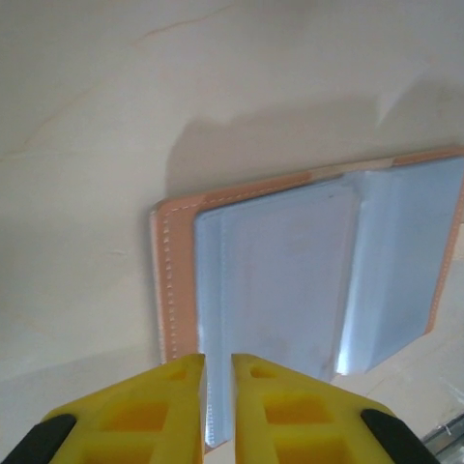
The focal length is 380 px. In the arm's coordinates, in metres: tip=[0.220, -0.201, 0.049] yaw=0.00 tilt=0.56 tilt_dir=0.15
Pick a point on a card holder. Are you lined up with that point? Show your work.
Card holder: pixel (308, 271)
Going straight down, the gripper lands at: (170, 319)
Error right in the image ~ 0.051 m
Error up in the image ~ 0.005 m
Image right, in the arm's axes = (cos(yaw), sin(yaw)) = (cos(0.00), sin(0.00)) = (1.000, 0.000)
Image up, in the arm's axes = (-sin(yaw), cos(yaw)) = (0.000, 1.000)
Move = error right * image right + error up * image up = 0.051 * (1.000, 0.000) + 0.005 * (0.000, 1.000) = (0.051, 0.005) m
Goal = tip + move = (0.220, -0.201) + (0.051, 0.005) = (0.271, -0.196) m
Distance to move = sqrt(0.051**2 + 0.005**2) = 0.051 m
Lined up (within 0.02 m)? 0.051 >= 0.02, so no
